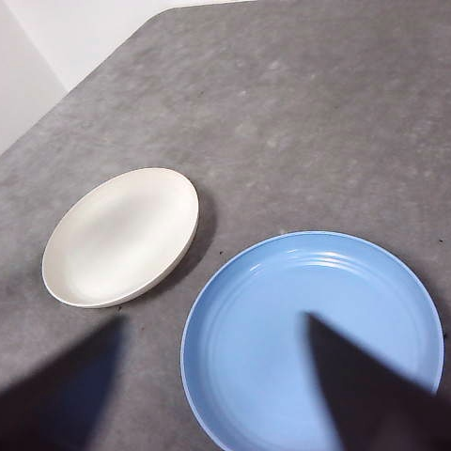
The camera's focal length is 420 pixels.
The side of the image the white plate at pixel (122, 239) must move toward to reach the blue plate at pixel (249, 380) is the right.
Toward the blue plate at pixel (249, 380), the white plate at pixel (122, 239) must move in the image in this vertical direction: down.
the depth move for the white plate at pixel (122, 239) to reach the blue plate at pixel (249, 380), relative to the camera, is closer
